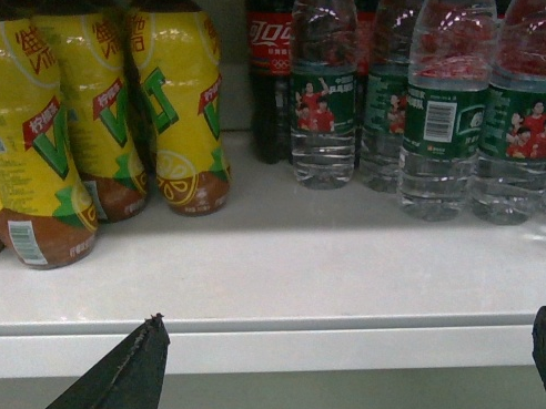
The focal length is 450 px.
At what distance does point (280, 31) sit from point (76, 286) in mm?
293

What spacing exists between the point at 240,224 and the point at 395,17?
22.0cm

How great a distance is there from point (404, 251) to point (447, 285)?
5.1 centimetres

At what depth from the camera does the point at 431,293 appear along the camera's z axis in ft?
0.985

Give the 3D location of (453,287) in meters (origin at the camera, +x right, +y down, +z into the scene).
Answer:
(0.128, 0.059, 0.306)

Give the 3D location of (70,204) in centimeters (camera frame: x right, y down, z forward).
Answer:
(-14.5, 0.1, 33.4)

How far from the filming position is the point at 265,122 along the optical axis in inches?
19.48

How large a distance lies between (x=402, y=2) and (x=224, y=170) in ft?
0.675

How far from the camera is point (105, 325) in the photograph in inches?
11.39

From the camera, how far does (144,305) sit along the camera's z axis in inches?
11.93

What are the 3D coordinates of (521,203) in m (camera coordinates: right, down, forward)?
(0.211, -0.001, 0.366)

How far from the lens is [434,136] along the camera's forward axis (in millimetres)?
354

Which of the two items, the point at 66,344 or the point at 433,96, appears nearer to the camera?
the point at 66,344

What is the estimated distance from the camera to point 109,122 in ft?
1.211

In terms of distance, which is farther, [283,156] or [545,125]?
[283,156]

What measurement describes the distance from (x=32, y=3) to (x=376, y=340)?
1.123ft

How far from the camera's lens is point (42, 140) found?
1.008 feet

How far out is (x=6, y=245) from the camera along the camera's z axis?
13.24 inches

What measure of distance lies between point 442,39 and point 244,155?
0.898 feet

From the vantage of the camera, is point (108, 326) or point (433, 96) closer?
point (108, 326)

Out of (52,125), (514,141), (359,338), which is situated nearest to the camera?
(359,338)

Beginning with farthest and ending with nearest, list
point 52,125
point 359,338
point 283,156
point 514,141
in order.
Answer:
point 283,156
point 514,141
point 52,125
point 359,338

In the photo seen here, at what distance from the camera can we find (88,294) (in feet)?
1.037
